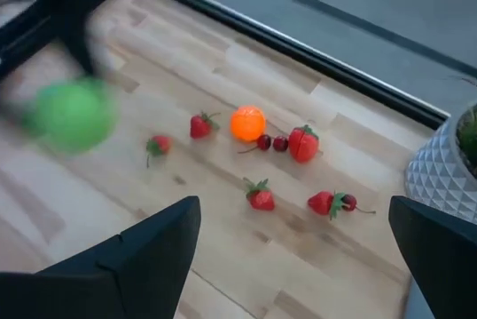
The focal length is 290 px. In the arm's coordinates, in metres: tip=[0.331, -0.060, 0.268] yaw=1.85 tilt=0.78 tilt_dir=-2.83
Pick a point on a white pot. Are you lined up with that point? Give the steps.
White pot: pixel (455, 169)
Going straight down, the gripper lands at: (293, 264)
Error right in the picture ≈ 0.166 m
Error up in the picture ≈ 0.082 m
Picture right, in the arm's axes = (cos(yaw), sin(yaw)) = (cos(1.85), sin(1.85)) = (-0.276, 0.961)
Picture up, in the arm's axes = (-sin(yaw), cos(yaw)) = (-0.961, -0.276)
Move = error right × picture right + error up × picture up = 0.166 × (-0.276, 0.961) + 0.082 × (-0.961, -0.276) = (-0.125, 0.137) m
Target = tip + move = (0.331, -0.060) + (-0.125, 0.137) = (0.206, 0.077) m
Distance to move = √((-0.125)² + 0.137²) = 0.185 m
Lined up (within 0.02 m)? 0.185 ≥ 0.02, so no
